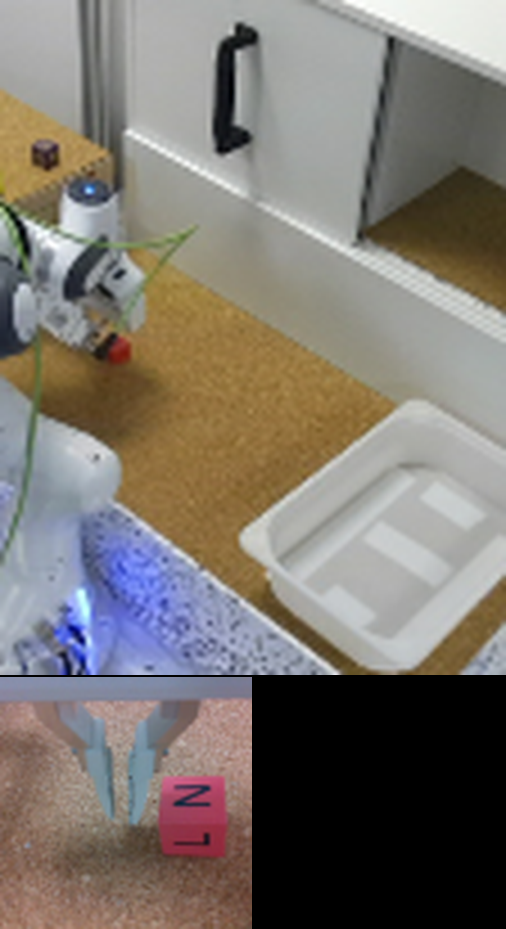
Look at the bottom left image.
How far from pixel 100,816 is the pink block at 190,816?
[A] 7.5cm
[B] 13.0cm
[C] 39.2cm
[D] 22.6cm
Answer:
[A] 7.5cm
The pink block at 190,816 closer than 8cm to the lens?
[A] No
[B] Yes
Answer:
[A] No
What distance separates pixel 13,792 from pixel 187,849?
[A] 4.8cm
[B] 8.3cm
[C] 14.4cm
[D] 25.1cm
Answer:
[C] 14.4cm
Guess how far pixel 226,918 is from the lens.
[A] 7.4cm
[B] 16.3cm
[C] 10.9cm
Answer:
[B] 16.3cm
Where along the depth axis is pixel 58,885, counting from the camera?
[A] 19.1cm
[B] 9.6cm
[C] 6.8cm
[D] 13.6cm
Answer:
[A] 19.1cm
Looking at this photo, what's the depth of pixel 232,759?
[A] 167.2cm
[B] 23.6cm
[C] 45.3cm
[D] 87.0cm
Answer:
[B] 23.6cm
